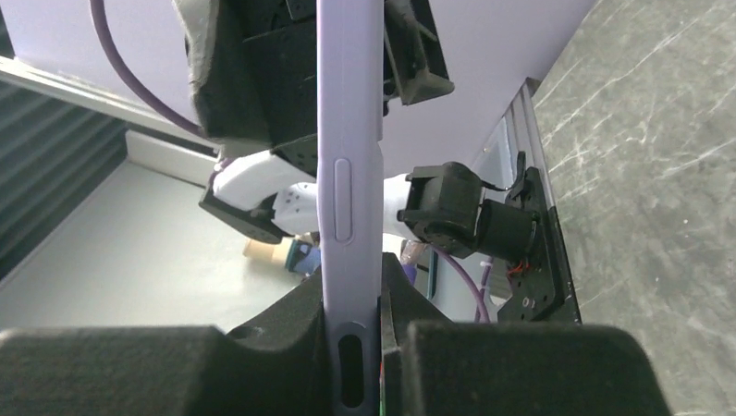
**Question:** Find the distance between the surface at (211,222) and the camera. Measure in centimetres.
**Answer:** 326.1

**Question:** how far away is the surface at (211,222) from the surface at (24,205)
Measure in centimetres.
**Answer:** 114.1

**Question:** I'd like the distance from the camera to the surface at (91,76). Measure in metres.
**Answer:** 0.750

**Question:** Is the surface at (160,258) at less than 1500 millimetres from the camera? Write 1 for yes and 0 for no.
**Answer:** 0

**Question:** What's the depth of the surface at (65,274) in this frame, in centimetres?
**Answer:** 271.7

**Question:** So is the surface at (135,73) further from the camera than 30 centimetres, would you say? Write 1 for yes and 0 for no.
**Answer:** 1

